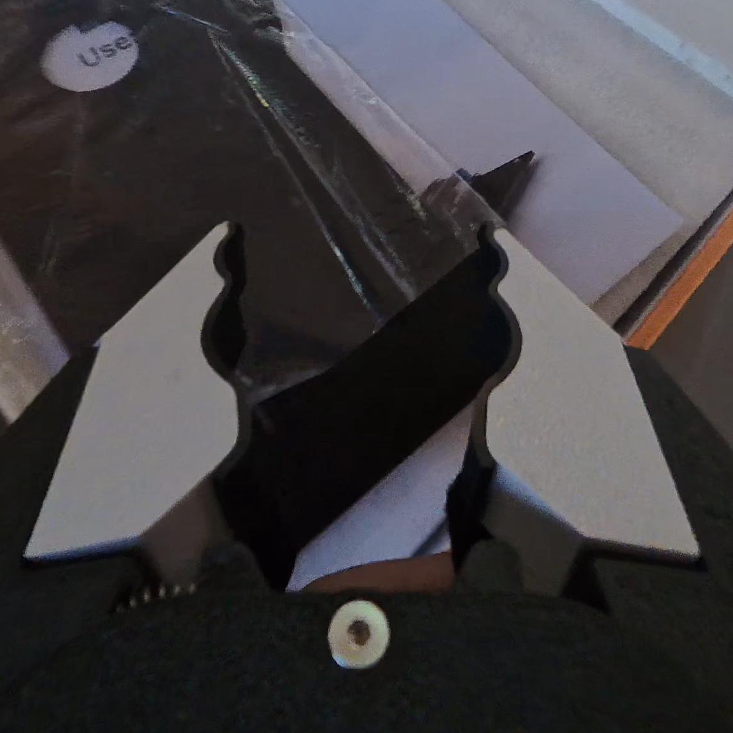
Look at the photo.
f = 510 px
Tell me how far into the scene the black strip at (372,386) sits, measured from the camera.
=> Approximately 6.9 inches
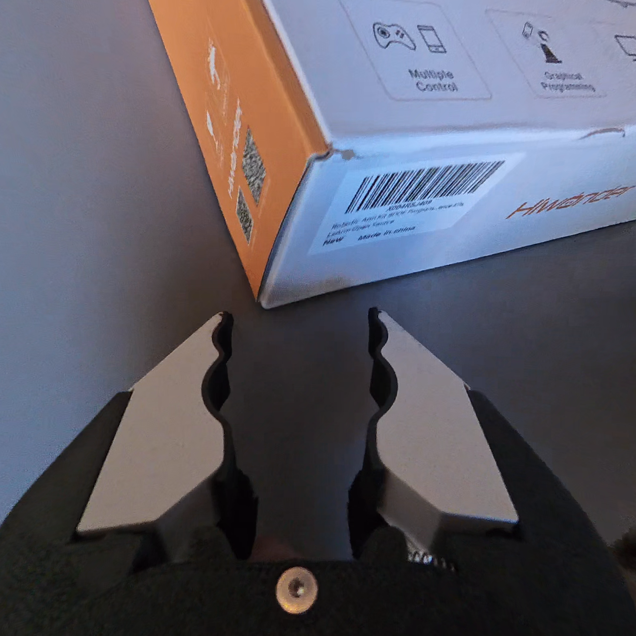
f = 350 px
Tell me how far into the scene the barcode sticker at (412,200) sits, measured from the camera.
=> Approximately 4.7 inches
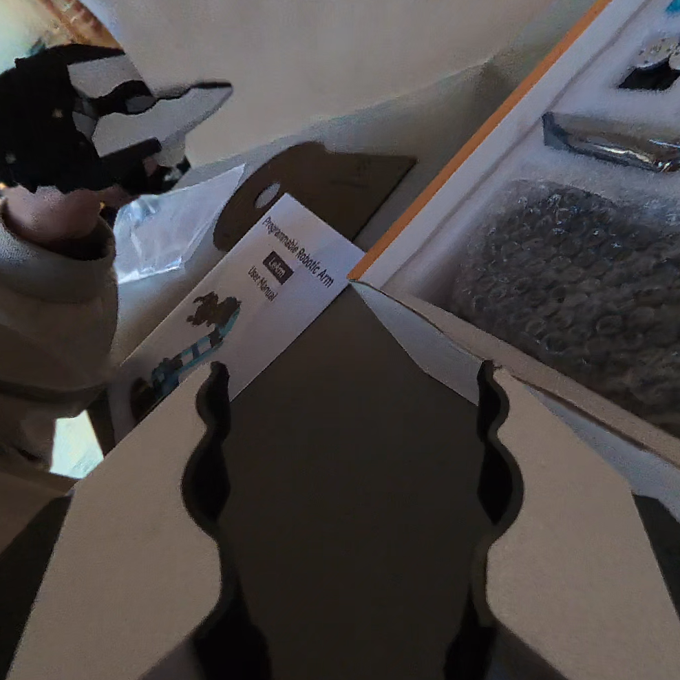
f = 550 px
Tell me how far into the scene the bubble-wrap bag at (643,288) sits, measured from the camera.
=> Approximately 7.6 inches
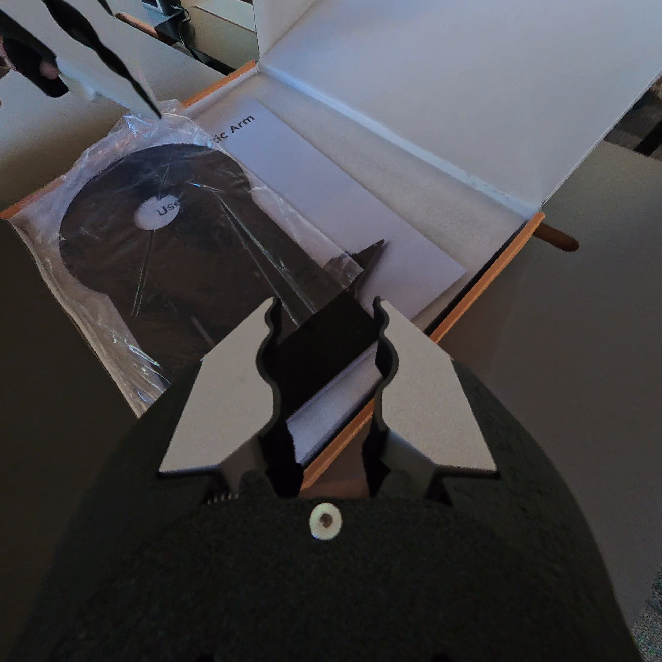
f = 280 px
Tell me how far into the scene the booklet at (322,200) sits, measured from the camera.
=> Approximately 8.9 inches
